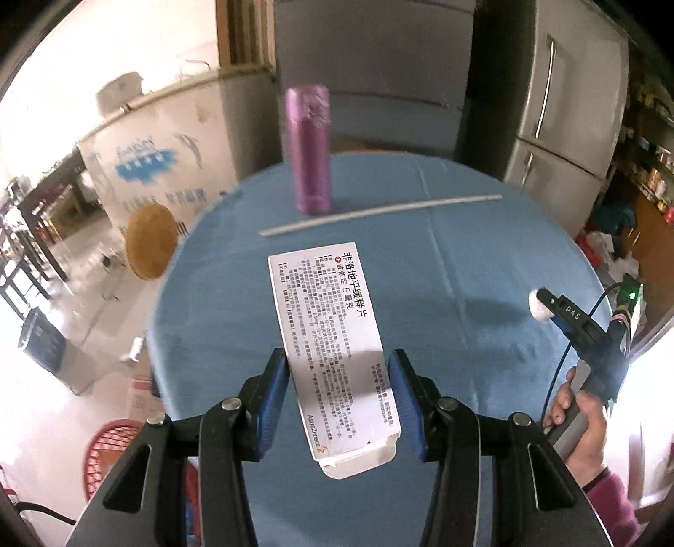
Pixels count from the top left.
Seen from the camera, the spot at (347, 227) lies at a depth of 16.5 inches.
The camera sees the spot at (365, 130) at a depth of 26.7 inches.
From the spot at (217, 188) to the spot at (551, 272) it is 45.5 inches.
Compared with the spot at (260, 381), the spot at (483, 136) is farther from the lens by 36.1 inches.
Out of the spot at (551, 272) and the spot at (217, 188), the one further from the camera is the spot at (217, 188).
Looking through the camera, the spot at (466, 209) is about 18.7 inches away.
